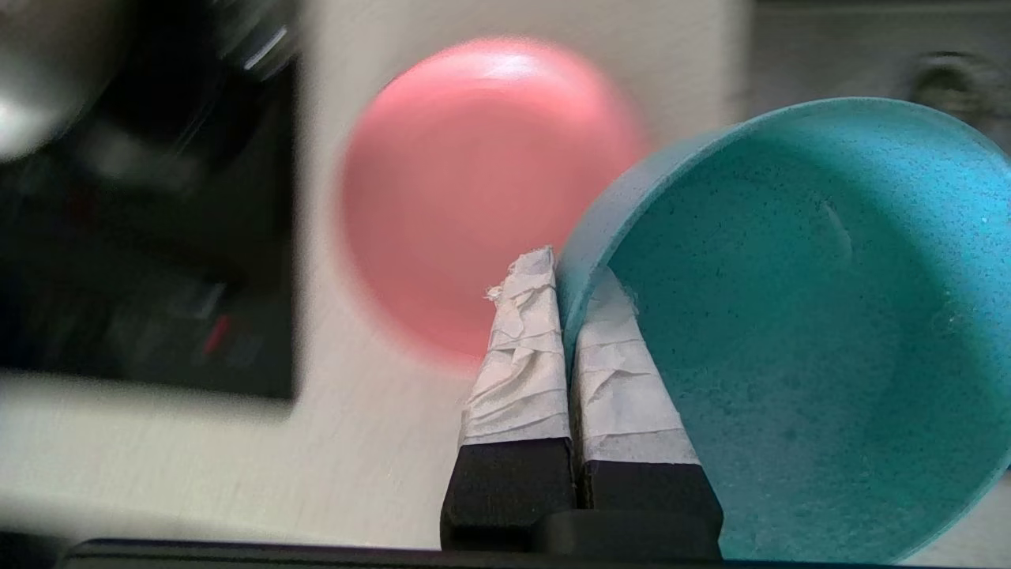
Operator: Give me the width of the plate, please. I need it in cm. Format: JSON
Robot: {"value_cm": 19.8}
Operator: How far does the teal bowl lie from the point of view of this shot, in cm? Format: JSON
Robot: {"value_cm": 18.5}
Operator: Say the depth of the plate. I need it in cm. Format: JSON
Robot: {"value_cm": 33.8}
